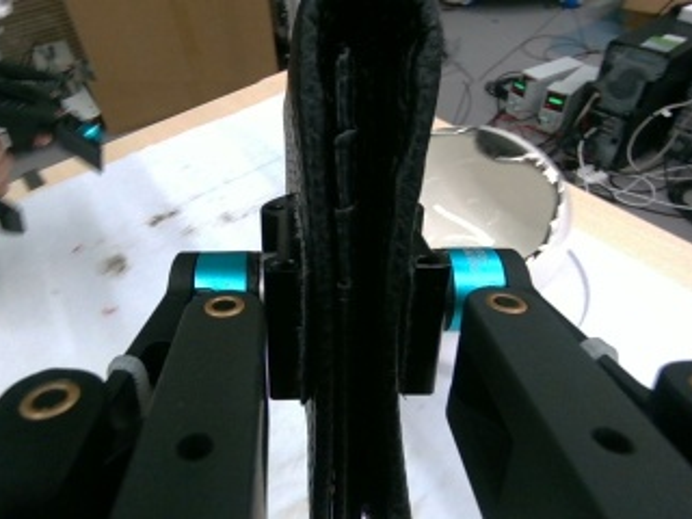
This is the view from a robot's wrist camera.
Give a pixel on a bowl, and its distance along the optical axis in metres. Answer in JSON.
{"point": [491, 184], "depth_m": 0.315}
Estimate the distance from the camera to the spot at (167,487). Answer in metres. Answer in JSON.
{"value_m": 0.043}
